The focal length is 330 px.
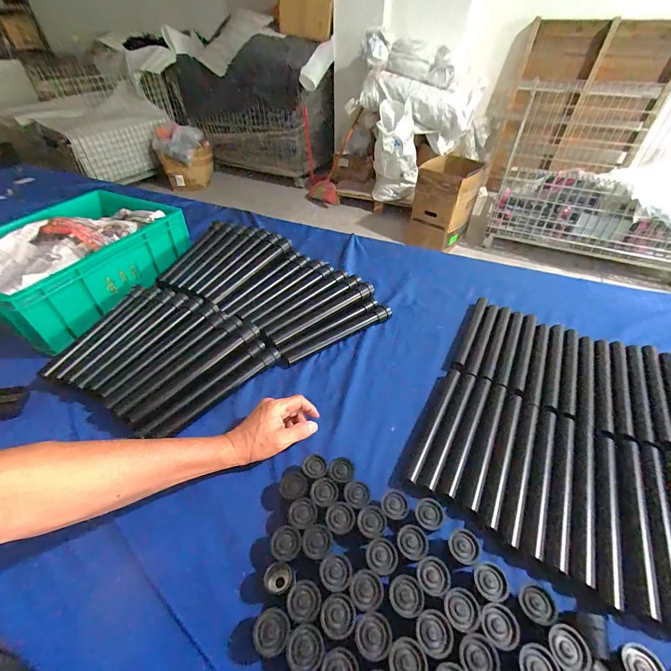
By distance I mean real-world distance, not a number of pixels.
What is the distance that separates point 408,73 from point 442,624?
9.018ft

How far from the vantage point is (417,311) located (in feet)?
2.335

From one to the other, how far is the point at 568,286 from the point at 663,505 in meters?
0.457

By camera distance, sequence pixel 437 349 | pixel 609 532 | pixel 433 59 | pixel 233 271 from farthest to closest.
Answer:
1. pixel 433 59
2. pixel 233 271
3. pixel 437 349
4. pixel 609 532

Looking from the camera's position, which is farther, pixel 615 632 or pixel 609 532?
pixel 609 532

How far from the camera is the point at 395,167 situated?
2.236m

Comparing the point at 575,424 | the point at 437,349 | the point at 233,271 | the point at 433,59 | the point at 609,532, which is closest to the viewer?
the point at 609,532

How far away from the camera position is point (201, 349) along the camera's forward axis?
57.9 cm

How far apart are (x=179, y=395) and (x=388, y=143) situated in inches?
84.55

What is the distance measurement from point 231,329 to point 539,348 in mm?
572

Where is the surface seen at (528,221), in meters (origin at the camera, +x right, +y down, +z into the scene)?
(1.127, -0.670, 1.908)

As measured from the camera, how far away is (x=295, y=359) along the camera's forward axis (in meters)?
0.608

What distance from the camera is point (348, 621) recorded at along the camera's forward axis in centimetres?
32.8

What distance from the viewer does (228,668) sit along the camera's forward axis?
0.326 m

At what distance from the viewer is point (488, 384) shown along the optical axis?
1.809 feet

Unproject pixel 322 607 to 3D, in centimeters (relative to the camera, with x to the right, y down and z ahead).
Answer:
(-1.4, 28.0, 33.6)

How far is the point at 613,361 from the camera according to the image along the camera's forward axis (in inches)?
22.52

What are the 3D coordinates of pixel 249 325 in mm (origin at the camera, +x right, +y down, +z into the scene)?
(-164, -18, 617)

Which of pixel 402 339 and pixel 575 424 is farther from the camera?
pixel 402 339

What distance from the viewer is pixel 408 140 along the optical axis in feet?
6.896

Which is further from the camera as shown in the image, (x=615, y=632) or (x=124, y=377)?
(x=124, y=377)

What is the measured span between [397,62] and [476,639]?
2774 mm

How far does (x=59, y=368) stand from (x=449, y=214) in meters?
1.941
